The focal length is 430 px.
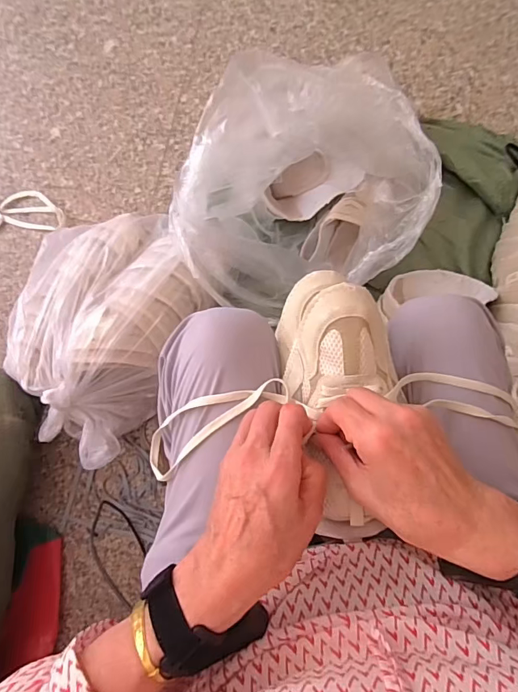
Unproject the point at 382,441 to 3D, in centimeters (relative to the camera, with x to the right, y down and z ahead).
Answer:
(8.0, 6.2, 27.0)

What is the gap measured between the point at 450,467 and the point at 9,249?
36.49 inches

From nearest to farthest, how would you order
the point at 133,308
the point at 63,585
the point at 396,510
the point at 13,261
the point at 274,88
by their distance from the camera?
1. the point at 396,510
2. the point at 274,88
3. the point at 133,308
4. the point at 63,585
5. the point at 13,261

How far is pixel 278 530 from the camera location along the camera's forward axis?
0.921 ft

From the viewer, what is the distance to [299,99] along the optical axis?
0.57 meters

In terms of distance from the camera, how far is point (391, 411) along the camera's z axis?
0.933ft

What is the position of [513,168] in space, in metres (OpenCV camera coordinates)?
(0.496, -0.343, 0.834)

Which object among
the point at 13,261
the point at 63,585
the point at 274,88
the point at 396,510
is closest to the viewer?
the point at 396,510

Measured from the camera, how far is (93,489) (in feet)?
2.60

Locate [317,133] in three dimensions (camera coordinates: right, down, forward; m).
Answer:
(0.085, -0.302, 0.622)

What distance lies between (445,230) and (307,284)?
563mm

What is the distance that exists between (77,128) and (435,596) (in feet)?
3.41

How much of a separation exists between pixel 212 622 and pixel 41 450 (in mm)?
662

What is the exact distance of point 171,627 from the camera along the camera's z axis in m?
0.27

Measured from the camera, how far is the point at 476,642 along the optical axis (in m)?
0.27

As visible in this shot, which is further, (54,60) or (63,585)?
(54,60)

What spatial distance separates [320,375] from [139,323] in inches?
14.72

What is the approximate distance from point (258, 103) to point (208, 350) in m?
0.38

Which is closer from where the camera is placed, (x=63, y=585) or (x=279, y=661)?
(x=279, y=661)

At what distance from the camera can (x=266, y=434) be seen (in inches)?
12.20

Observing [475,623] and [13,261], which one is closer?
[475,623]

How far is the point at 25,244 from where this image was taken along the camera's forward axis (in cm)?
89.3

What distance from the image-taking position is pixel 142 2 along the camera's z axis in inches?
38.37
